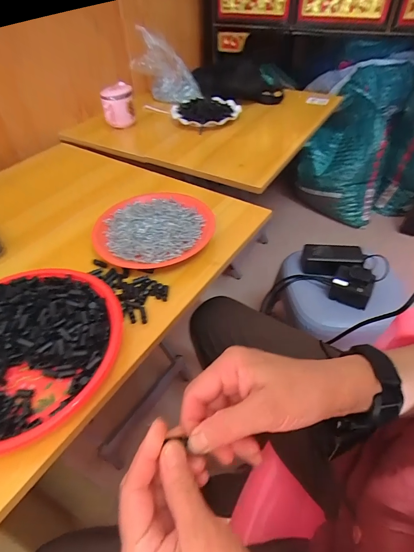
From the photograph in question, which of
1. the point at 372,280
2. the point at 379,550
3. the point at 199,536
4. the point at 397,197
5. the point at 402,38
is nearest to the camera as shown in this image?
the point at 199,536

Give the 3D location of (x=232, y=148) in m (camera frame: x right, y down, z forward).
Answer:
(0.073, -0.365, 0.908)

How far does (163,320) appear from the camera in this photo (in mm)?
414

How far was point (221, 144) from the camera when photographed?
2.888 feet

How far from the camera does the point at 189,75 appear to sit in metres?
0.986

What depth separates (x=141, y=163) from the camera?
74.7 cm

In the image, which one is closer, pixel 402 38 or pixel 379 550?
pixel 379 550

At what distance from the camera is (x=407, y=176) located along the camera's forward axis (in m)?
1.196

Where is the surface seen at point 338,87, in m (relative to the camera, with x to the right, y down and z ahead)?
(0.476, -0.684, 1.151)

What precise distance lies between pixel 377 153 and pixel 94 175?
1.061m

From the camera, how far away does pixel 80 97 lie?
90.4 cm

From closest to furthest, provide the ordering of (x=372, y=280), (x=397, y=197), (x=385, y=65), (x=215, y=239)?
(x=215, y=239), (x=372, y=280), (x=385, y=65), (x=397, y=197)

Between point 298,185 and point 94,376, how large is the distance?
1202mm

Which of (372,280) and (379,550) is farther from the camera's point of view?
(372,280)

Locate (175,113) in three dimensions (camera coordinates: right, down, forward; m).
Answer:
(-0.086, -0.439, 0.859)

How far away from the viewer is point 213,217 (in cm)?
54.1

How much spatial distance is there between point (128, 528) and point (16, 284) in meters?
0.350

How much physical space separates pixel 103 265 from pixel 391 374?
0.397m

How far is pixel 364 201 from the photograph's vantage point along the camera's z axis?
1.299 m

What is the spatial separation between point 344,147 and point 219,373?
130.2 centimetres

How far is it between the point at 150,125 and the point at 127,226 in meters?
0.487

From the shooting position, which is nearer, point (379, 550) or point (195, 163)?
point (379, 550)

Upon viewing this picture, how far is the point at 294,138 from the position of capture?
1.030m
